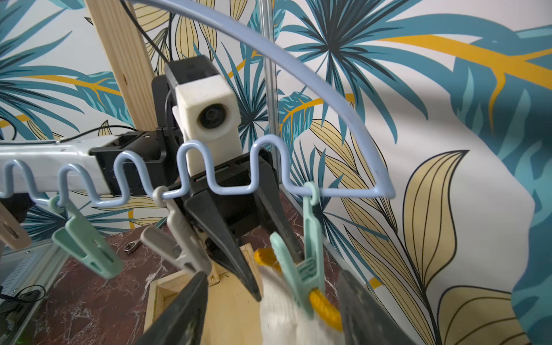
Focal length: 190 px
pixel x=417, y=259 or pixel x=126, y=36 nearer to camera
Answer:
Pixel x=126, y=36.
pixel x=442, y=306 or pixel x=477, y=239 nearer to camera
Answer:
Pixel x=477, y=239.
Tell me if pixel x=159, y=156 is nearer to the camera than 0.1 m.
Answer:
No.
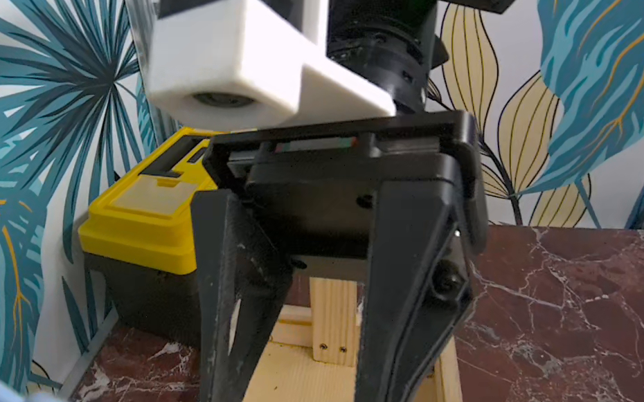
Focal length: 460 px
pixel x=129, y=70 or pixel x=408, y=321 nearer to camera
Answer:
Pixel x=408, y=321.
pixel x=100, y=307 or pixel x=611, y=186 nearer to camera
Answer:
Pixel x=100, y=307.
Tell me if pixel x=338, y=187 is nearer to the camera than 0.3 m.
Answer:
Yes.
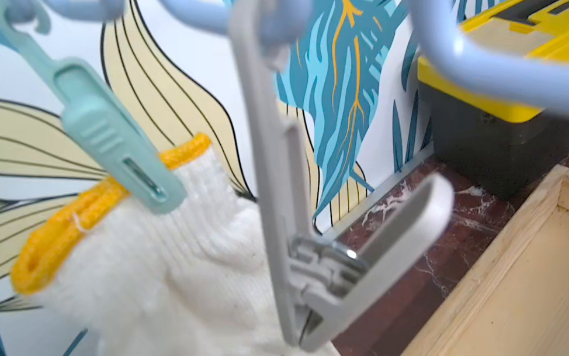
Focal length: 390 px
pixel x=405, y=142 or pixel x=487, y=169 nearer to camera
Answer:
Pixel x=487, y=169.
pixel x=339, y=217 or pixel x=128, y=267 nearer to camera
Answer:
Pixel x=128, y=267.
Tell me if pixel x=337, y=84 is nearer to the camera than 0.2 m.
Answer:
No.
